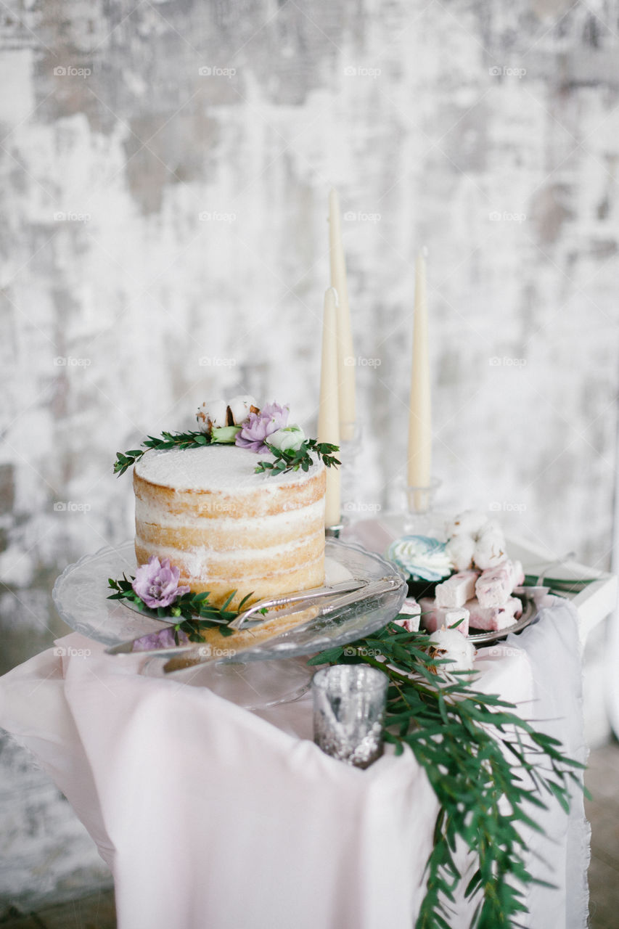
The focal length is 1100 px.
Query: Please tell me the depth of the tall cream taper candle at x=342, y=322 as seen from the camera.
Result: 1161 millimetres
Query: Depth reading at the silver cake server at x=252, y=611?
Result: 893 millimetres
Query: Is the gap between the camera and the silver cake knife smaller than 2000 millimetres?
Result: yes
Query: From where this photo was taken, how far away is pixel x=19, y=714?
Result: 955 millimetres
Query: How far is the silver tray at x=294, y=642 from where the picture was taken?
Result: 848 millimetres
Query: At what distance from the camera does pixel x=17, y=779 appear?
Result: 1545 millimetres
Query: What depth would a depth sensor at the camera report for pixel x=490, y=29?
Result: 1587 millimetres
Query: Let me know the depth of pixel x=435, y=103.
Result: 1586 millimetres
